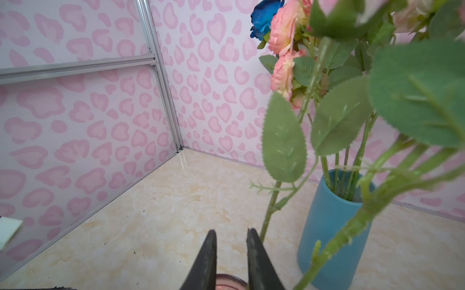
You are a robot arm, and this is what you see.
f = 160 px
Question: In this picture, the blue vase at (331, 210) is left of the gripper or right? Tell me briefly.
Answer: Easy: right.

Question: does the gripper need to shift left to line up with the peach bloom at (283, 75)
Answer: no

Question: What's the vertical misalignment between the gripper heading and the peach bloom at (283, 75), seen in the wrist cam? Tell me briefly.
Answer: Target offset 2.7 inches up.

Question: you're the gripper. is the broad leaf at (417, 79) less than 9 inches from your fingertips?
Answer: yes

Question: Does the TCP fall short of the blue vase at (331, 210) after 7.6 inches along its heading?
Answer: no

Question: Approach-axis distance from fingertips to the peach bloom at (283, 75), please. Tell me briefly.
Answer: Looks like 6.5 inches.

